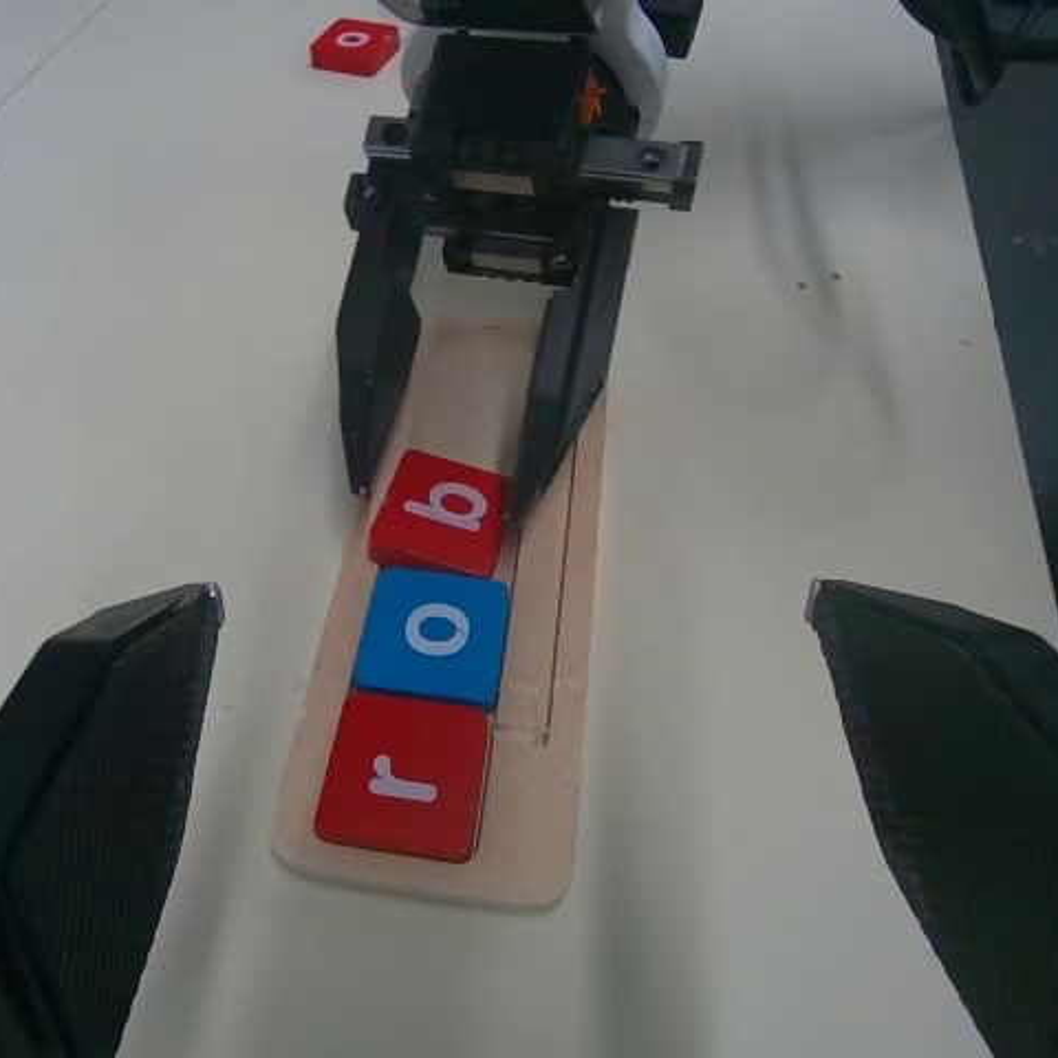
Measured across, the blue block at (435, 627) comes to 32 mm.
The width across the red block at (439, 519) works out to 32 mm.
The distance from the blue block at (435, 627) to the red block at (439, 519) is 30 mm.
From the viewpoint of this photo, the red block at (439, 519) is 218 mm away.
